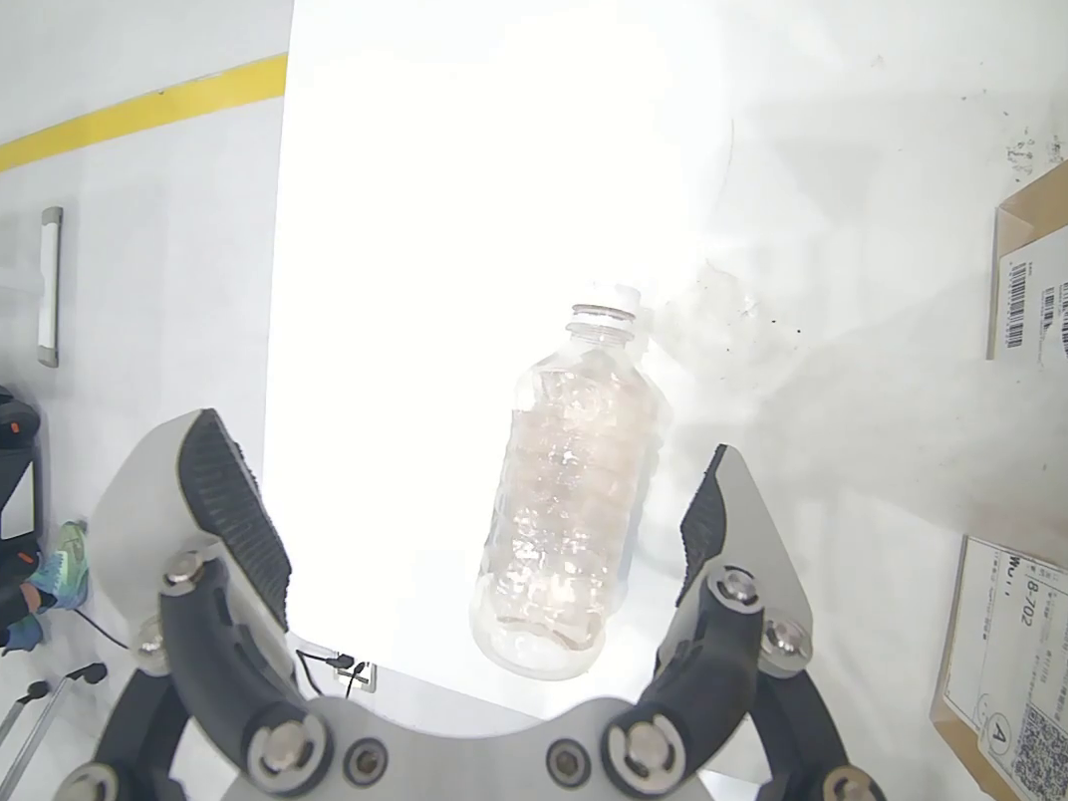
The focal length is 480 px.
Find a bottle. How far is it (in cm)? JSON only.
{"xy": [584, 416], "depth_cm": 21.0}
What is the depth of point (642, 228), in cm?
24.4
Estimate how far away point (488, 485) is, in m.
0.281
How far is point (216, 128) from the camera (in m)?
1.140
